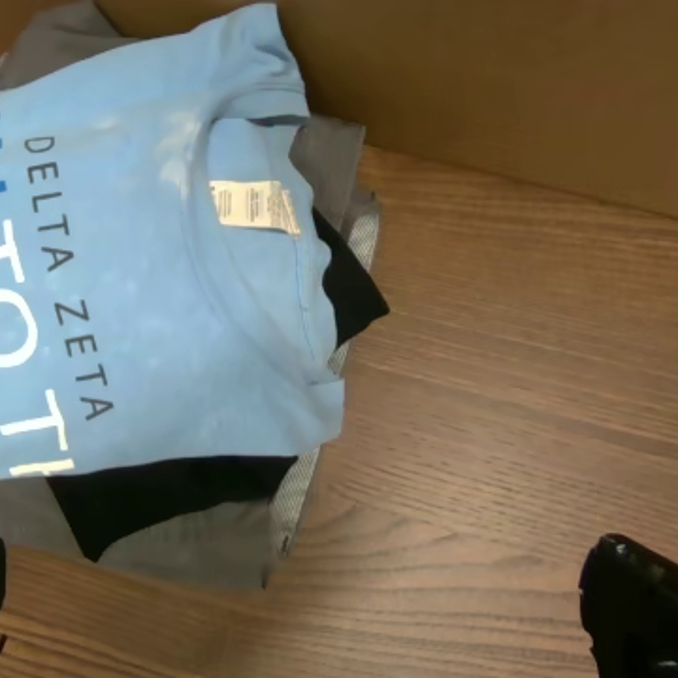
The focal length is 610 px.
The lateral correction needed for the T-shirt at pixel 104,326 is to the left.
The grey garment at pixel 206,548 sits 25.7 cm from the gripper's fingertips.
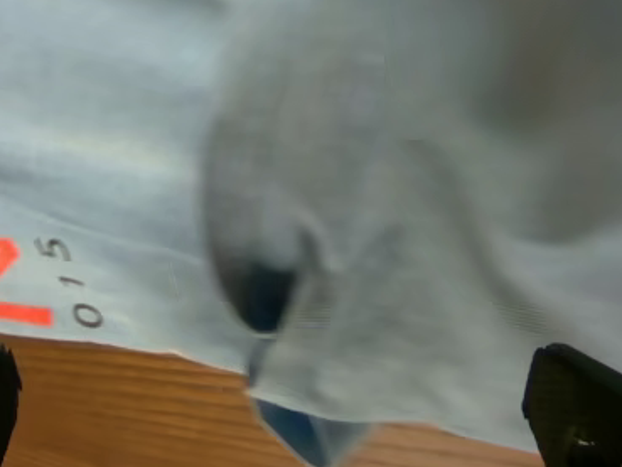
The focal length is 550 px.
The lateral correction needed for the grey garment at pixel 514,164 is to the right.
